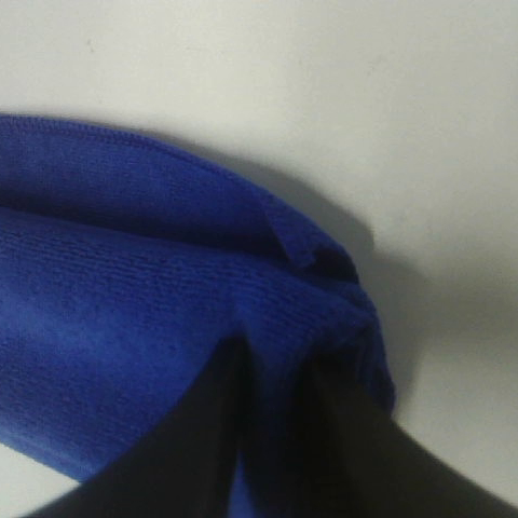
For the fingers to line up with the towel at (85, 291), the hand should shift 4.6 cm to the left.
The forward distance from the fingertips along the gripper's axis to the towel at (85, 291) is 2.3 cm.
